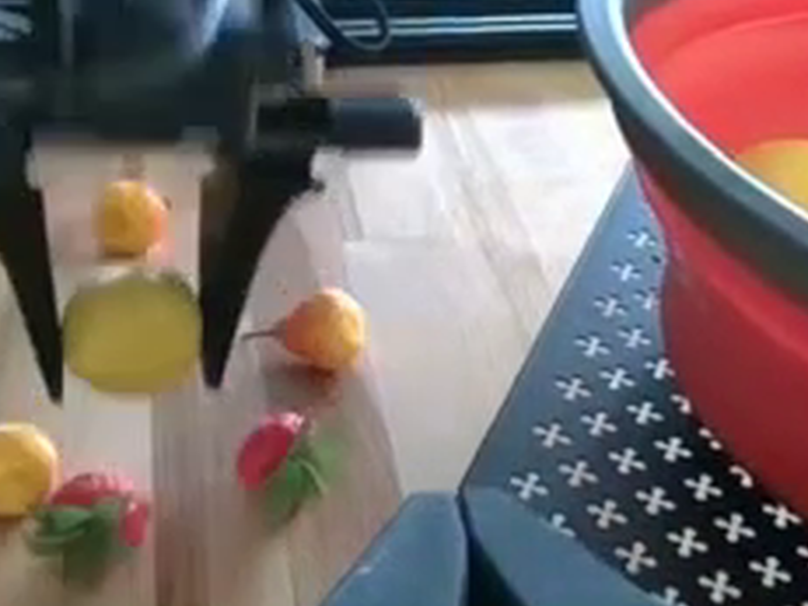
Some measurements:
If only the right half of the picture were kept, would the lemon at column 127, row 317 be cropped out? Yes
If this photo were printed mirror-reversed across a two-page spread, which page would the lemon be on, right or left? Right
